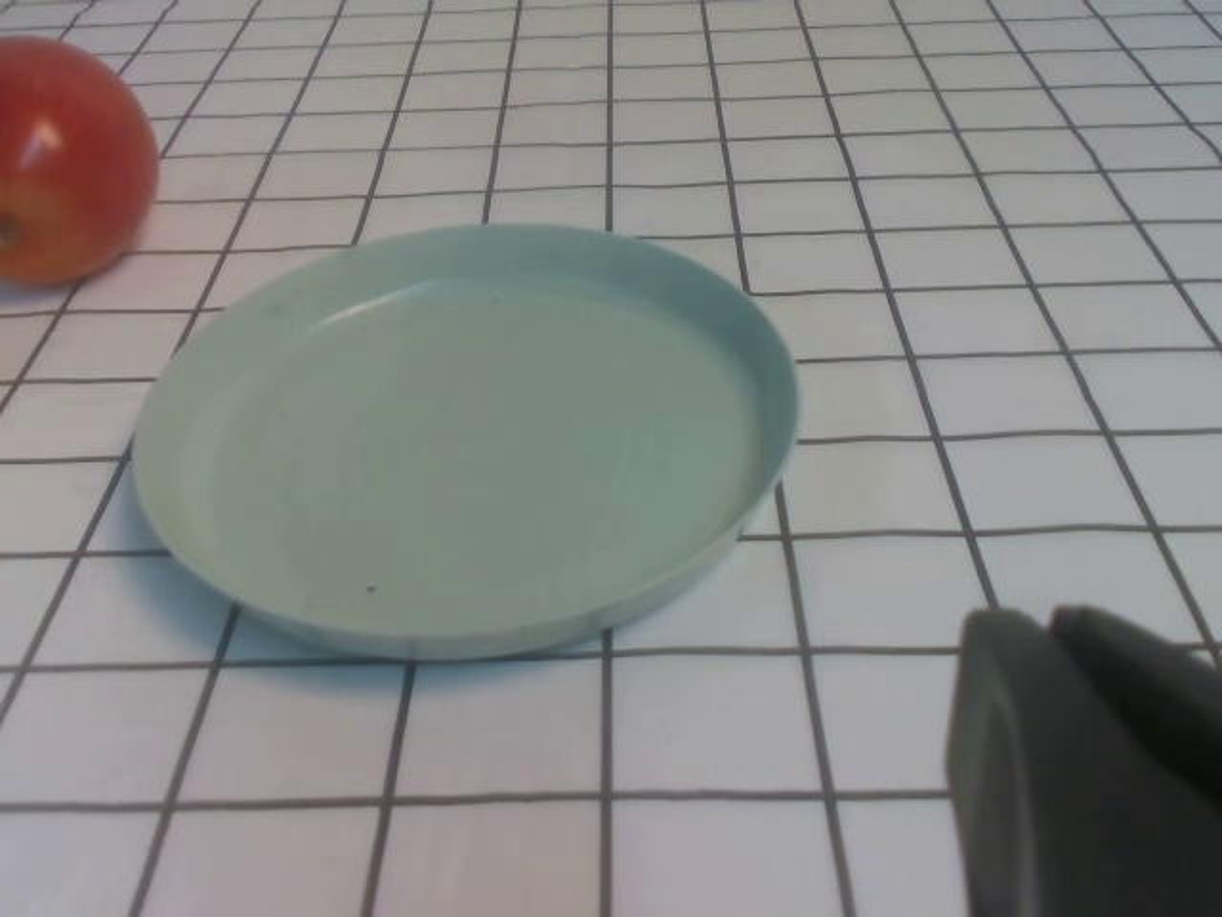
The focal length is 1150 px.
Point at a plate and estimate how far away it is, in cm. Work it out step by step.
Location: (472, 440)
Edge pixels: (136, 442), (793, 442)
Span in pixels = 793 - 136 = 657 px
True span ≈ 18.6 cm
Depth = focal length × true span / span in pixels = 1150 × 18.6 / 657 = 32.6 cm
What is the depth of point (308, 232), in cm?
47.4
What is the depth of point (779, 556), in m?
0.314
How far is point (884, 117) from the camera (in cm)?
52.7
